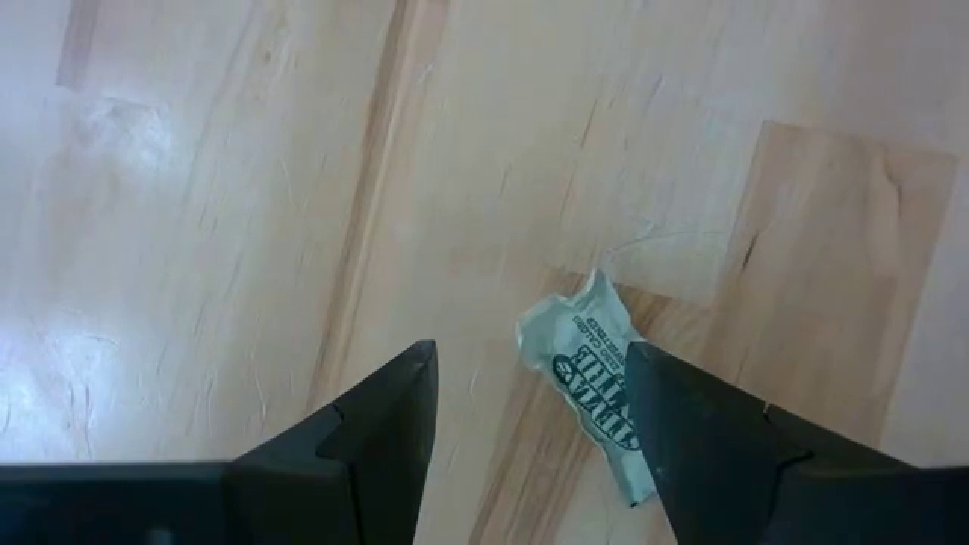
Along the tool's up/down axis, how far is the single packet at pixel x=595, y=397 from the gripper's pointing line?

Target offset 0.6 inches down.

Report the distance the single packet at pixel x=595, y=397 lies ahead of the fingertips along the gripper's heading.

Roughly 0.4 inches.

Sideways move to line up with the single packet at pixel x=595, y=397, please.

Estimate: 0.7 inches to the right.

